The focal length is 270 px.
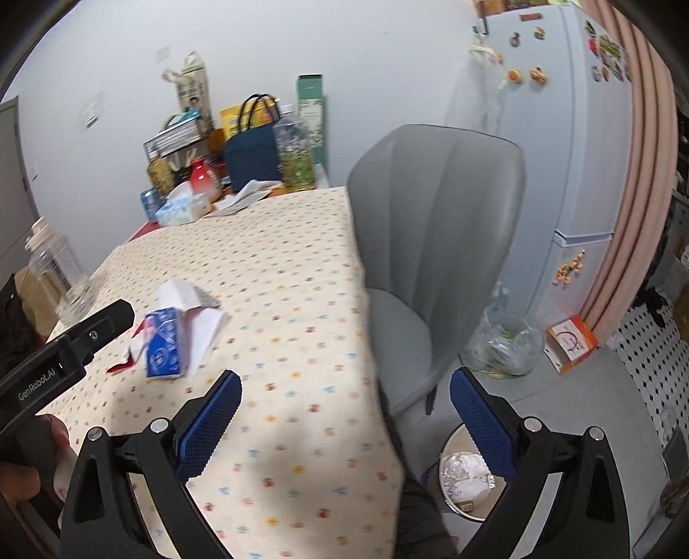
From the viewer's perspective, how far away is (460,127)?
86.3 cm

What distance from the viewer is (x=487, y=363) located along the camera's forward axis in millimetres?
909

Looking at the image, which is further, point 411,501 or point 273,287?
point 273,287

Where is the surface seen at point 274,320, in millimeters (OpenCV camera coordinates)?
(-76, 29, 283)

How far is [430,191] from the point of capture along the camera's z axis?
548 mm

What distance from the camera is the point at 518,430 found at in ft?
0.200

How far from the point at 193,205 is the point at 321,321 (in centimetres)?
51.8

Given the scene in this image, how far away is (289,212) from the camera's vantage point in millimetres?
516

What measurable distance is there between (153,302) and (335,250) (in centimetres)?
29.9

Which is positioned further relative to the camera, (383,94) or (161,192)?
(383,94)

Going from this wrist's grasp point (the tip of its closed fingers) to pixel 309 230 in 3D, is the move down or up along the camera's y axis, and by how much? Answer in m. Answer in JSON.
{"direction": "up", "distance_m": 0.147}

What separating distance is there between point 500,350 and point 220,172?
1.183 metres

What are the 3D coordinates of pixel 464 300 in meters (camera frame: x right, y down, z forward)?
(0.217, 0.010, 0.445)

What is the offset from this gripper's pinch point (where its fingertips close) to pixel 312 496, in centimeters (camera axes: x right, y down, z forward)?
(-2.3, 10.4, 1.5)

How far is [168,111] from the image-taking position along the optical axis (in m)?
0.677

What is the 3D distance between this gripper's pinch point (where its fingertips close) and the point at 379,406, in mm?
118

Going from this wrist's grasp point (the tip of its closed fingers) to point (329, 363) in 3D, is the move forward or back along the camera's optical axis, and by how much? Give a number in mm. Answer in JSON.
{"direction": "forward", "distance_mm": 105}

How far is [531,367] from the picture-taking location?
799 millimetres

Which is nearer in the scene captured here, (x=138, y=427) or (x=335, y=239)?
(x=138, y=427)

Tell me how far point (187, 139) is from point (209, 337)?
0.858 meters

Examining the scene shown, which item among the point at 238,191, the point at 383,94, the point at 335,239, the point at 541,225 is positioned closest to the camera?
the point at 335,239

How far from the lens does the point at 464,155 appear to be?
0.449 meters

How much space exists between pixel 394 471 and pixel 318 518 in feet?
0.248

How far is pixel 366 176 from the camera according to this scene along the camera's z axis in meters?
0.633

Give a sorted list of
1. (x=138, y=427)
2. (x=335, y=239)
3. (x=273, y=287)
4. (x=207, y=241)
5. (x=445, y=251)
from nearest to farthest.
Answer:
(x=138, y=427) → (x=273, y=287) → (x=335, y=239) → (x=207, y=241) → (x=445, y=251)

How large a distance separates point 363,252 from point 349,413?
568 mm

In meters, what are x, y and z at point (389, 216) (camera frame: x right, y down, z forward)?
(0.116, -0.202, 0.651)
